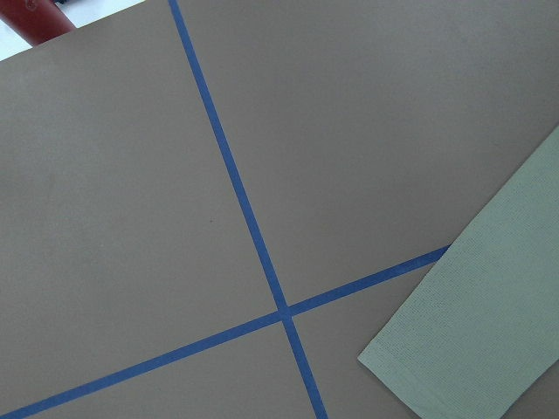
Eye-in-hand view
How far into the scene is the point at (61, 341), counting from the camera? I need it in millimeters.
around 409mm
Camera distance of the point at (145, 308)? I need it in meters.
around 0.407m
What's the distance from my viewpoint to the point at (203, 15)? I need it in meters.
around 0.470m
